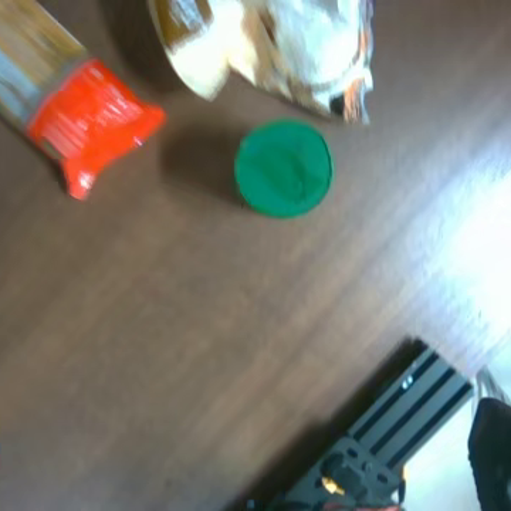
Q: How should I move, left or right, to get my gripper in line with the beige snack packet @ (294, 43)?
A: right
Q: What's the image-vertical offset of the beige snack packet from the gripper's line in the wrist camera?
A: 0.072 m up
